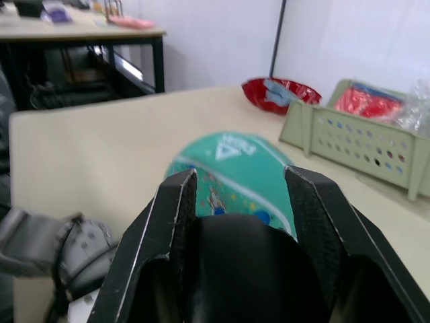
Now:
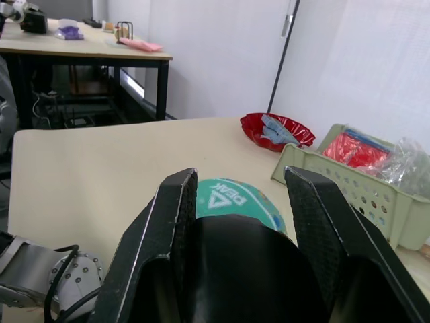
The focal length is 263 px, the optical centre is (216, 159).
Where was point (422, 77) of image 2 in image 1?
out of view
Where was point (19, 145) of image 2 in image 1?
[16, 129]
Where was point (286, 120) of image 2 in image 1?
[290, 82]
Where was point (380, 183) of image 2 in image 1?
[396, 130]
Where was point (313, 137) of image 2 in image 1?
[319, 97]
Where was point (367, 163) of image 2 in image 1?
[379, 114]
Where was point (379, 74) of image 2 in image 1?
[387, 20]
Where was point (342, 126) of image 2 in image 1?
[350, 81]
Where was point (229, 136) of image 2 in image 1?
[231, 103]
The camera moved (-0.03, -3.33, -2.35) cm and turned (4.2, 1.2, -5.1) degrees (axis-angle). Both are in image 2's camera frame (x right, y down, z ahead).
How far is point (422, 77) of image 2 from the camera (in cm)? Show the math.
Same point in image 1: out of view, so can't triangulate
Depth: about 68.7 cm
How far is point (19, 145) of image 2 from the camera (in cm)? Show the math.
Same point in image 1: (16, 129)
Lens distortion: too large to triangulate
Depth: about 62.9 cm
